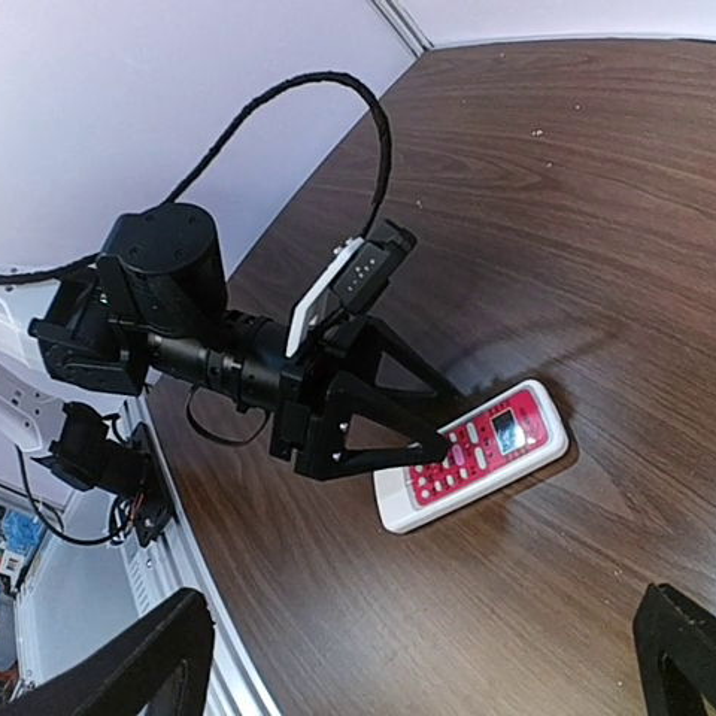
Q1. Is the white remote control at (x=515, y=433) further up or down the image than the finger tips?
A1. up

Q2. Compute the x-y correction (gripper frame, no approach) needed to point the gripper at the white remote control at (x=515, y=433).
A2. 0.057 meters to the right and 0.076 meters down

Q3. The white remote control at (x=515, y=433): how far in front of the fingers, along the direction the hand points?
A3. 0.193 meters

